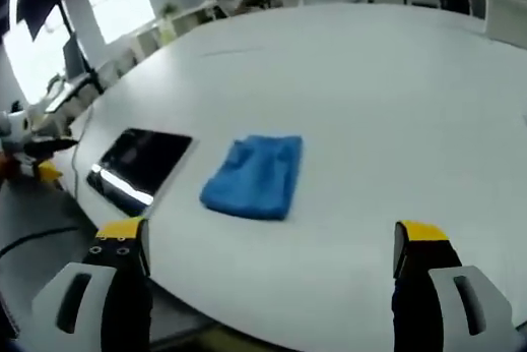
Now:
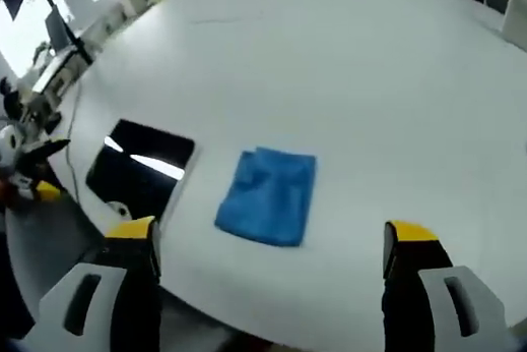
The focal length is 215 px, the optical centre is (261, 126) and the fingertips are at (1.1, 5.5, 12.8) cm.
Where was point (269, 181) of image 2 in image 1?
[254, 157]
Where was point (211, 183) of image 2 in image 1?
[202, 169]
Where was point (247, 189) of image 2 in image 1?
[233, 169]
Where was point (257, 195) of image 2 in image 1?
[242, 172]
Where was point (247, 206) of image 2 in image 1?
[232, 182]
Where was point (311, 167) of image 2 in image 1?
[297, 146]
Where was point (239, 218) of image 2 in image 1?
[223, 193]
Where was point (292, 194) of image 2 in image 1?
[277, 169]
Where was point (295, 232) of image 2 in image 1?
[280, 205]
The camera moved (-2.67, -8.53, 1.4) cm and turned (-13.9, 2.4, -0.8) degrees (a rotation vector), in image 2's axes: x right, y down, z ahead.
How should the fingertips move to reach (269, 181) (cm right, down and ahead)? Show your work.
Match in image 1: (254, 157)
Lens distortion: small
With the camera's turn undone = (254, 157) rotated by (13.9, -2.4, 0.8) degrees = (245, 104)
Disparity in y = 104 - 181 = -77 px
Pixels from centre = 104 - 126 = -22 px
Depth = (focal length * move down - pixels from centre * move ahead) / disparity = (215 * (-8.53) - (-22) * 1.4) / (-77) = (-1833.95 - (-30.8)) / (-77) = -1803.15 / (-77) = 23.4 cm
Right of the camera ≈ 0.9 cm
Down from the camera ≈ 6.2 cm
Offset = (right, down, depth) - fingertips = (0.9, 6.2, 23.4) - (1.1, 5.5, 12.8) = (-0.2, 0.7, 10.6) cm
Between the fingers? no
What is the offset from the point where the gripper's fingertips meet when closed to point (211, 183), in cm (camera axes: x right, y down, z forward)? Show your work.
Match in image 1: (202, 169)
Lens distortion: small
With the camera's turn undone = (202, 169) rotated by (13.9, -2.4, 0.8) degrees = (193, 116)
Disparity in y = 116 - 183 = -67 px
Pixels from centre = 116 - 126 = -10 px
Depth = (focal length * move down - pixels from centre * move ahead) / disparity = (215 * (-8.53) - (-10) * 1.4) / (-67) = (-1833.95 - (-14)) / (-67) = -1819.95 / (-67) = 27.2 cm
Right of the camera ≈ -6.6 cm
Down from the camera ≈ 7.6 cm
Offset = (right, down, depth) - fingertips = (-6.6, 7.6, 27.2) - (1.1, 5.5, 12.8) = (-7.7, 2.1, 14.4) cm
Between the fingers? no
